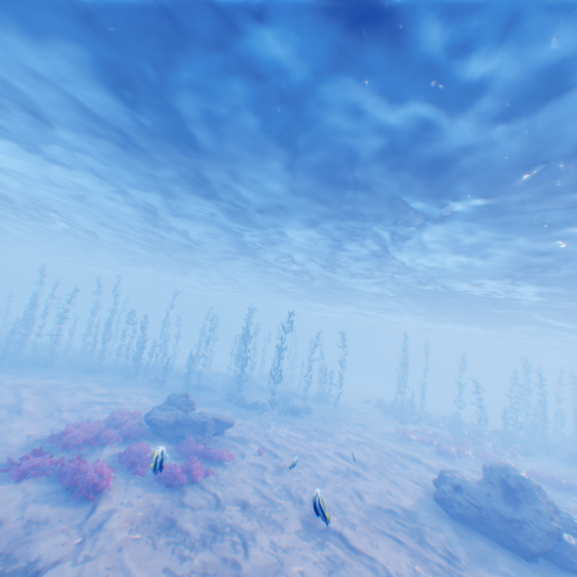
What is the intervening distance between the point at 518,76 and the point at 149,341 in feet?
236

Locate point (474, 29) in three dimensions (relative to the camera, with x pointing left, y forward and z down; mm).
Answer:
(-4038, 6258, -5622)

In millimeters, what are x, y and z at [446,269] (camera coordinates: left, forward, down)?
(-11731, 21391, -1437)

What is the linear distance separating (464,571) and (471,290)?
22.3 metres

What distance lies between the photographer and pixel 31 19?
785 centimetres

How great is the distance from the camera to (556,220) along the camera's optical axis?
1276 centimetres

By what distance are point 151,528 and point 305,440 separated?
10.7 m

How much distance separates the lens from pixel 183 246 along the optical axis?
93.2 feet

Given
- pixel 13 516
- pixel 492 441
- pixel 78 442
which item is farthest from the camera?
pixel 492 441

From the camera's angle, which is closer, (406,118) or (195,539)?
(195,539)

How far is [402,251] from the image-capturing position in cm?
1961

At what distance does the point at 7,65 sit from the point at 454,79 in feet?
45.8

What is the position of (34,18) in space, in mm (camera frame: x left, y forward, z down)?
(6869, 7809, -7308)

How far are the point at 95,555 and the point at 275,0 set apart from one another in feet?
42.9

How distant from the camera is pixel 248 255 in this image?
27.4 meters

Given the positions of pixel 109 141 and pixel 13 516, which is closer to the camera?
pixel 13 516

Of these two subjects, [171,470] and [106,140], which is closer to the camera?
[171,470]

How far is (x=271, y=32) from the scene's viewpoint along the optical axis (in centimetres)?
708

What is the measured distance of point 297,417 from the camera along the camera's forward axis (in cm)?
2183

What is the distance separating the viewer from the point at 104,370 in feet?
85.2

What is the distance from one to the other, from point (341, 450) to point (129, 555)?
12164mm

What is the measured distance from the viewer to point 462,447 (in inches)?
789

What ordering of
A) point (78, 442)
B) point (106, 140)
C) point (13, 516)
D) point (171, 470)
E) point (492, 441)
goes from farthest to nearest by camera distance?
point (492, 441) → point (106, 140) → point (78, 442) → point (171, 470) → point (13, 516)
